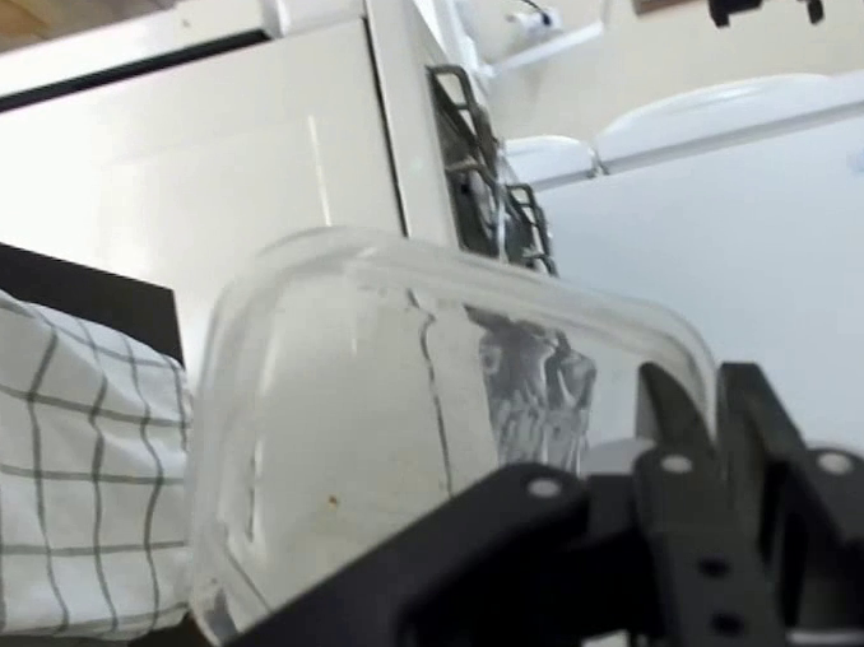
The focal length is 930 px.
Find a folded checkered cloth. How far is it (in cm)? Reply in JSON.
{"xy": [35, 470], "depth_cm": 41.4}
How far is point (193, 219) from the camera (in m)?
0.75
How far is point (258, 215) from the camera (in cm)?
74.5
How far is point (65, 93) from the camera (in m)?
0.81
